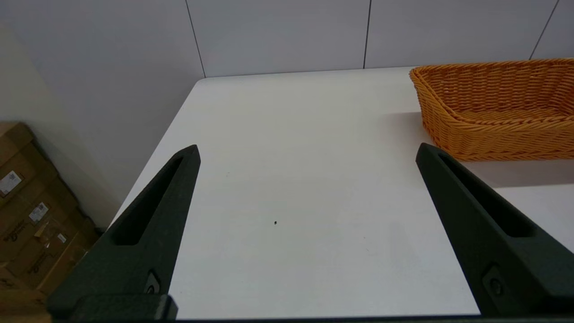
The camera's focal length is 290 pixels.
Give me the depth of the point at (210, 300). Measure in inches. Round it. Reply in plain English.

Relative to the camera, the point at (210, 300) sits at a depth of 12 inches.

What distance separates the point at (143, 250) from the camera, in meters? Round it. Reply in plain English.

From the viewpoint of this photo, the point at (143, 250) is 0.07 meters away.

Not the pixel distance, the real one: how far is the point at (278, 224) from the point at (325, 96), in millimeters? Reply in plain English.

As the crow flies, the point at (278, 224) to the point at (325, 96) is 338 millimeters.

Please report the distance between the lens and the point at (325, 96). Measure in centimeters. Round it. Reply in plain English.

The estimated depth of the point at (325, 96) from the camera is 61 centimeters.

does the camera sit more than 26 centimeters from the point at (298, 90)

Yes.

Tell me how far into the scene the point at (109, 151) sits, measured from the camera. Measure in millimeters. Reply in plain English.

Measured from the camera, the point at (109, 151) is 830 millimeters away.

